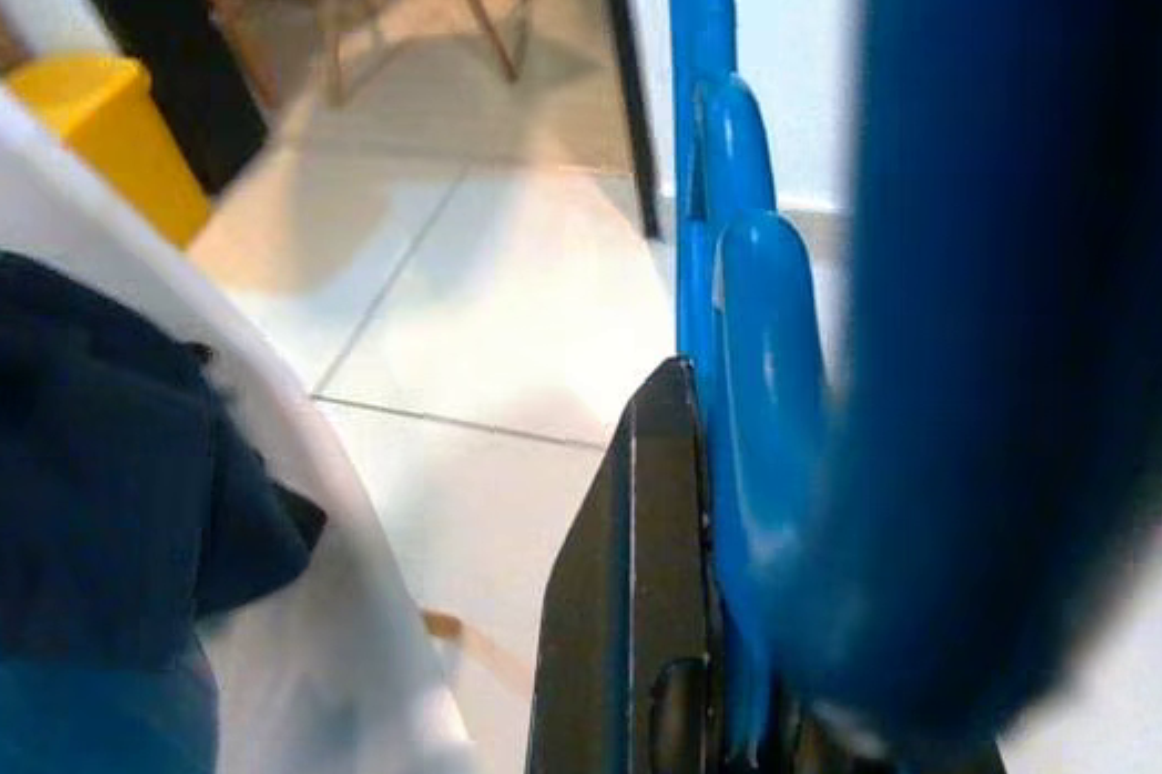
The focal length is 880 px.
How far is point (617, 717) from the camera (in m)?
0.061
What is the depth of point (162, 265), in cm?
48.5
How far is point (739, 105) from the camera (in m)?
0.107
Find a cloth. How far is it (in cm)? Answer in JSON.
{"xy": [107, 513], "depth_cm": 27.1}
